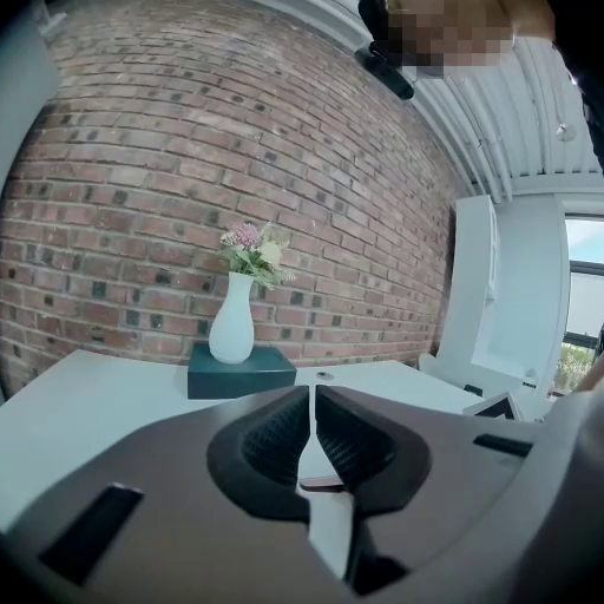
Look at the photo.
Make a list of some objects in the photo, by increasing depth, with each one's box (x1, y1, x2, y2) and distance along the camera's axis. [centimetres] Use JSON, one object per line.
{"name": "flower bouquet", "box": [221, 222, 296, 289], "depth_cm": 34.8}
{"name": "white vase", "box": [209, 273, 254, 365], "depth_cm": 37.7}
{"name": "dark green box", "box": [188, 342, 296, 400], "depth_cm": 39.7}

